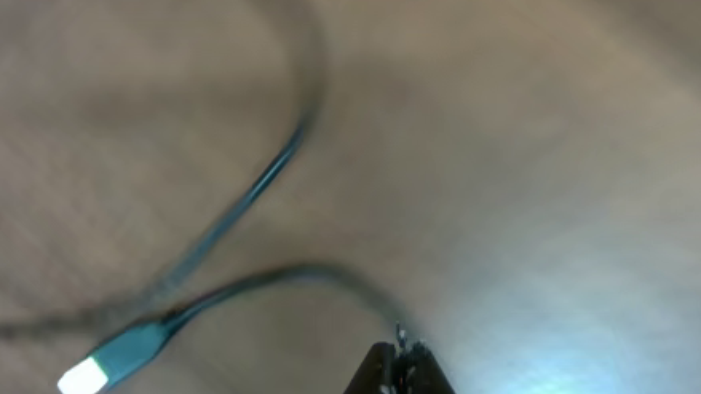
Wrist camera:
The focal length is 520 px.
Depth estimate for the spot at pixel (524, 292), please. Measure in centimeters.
Approximately 22 centimeters.

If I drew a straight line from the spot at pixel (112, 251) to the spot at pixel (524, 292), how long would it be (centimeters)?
I get 18 centimeters.

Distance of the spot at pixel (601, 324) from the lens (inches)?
It's about 8 inches away.

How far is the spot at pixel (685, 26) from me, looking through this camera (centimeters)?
Depth: 24 centimeters.

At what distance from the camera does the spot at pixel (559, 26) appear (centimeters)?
Around 24 centimeters.

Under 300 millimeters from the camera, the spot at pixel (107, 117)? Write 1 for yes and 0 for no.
1

